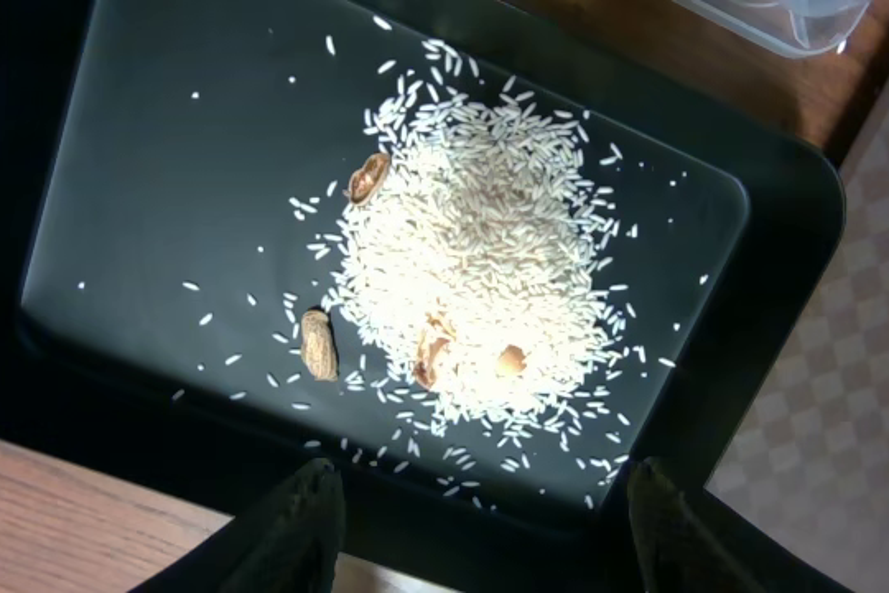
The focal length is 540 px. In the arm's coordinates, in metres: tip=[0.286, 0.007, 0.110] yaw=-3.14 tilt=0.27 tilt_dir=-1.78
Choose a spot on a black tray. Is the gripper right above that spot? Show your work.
Black tray: pixel (221, 145)
Where the gripper would land: (464, 330)
Offset right in the picture: about -0.088 m
Offset up in the picture: about 0.067 m
Picture right, in the arm's axes = (cos(yaw), sin(yaw)) = (cos(-3.14), sin(-3.14)) = (-1.000, -0.002)
Picture up, in the arm's axes = (-sin(yaw), cos(yaw)) = (0.002, -1.000)
Move = offset right * picture right + offset up * picture up = -0.088 * (-1.000, -0.002) + 0.067 * (0.002, -1.000) = (0.088, -0.067) m
Target = tip + move = (0.286, 0.007) + (0.088, -0.067) = (0.374, -0.060) m
Length of the move = sqrt(0.088^2 + (-0.067)^2) = 0.111 m
Lined up (within 0.02 m)? 0.111 >= 0.02, so no
